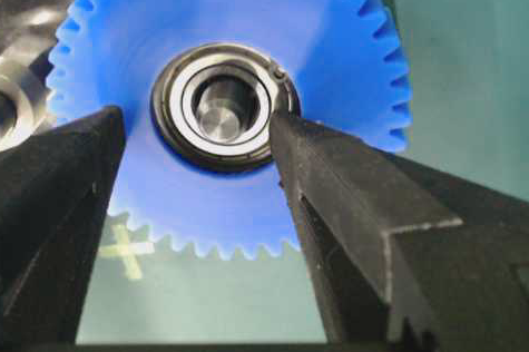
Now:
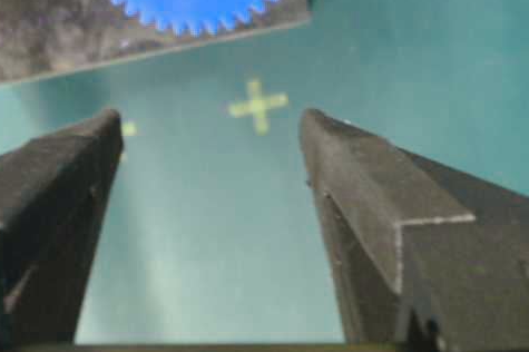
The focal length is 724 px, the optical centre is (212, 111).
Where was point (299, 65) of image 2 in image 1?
hidden
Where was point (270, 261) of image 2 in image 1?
out of view
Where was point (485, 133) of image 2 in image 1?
out of view
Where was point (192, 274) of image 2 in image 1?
out of view
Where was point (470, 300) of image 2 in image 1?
on the gripper
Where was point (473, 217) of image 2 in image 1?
on the gripper
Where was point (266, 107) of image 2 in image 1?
hidden
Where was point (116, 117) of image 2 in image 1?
on the gripper
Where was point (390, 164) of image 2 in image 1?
on the gripper
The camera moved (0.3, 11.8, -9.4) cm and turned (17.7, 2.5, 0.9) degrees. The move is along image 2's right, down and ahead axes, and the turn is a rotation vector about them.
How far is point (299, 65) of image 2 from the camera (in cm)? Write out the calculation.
Same point in image 1: hidden, so can't triangulate
Depth ~ 32.8 cm
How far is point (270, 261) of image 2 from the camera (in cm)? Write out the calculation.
Same point in image 1: out of view, so can't triangulate
Depth ~ 34.7 cm
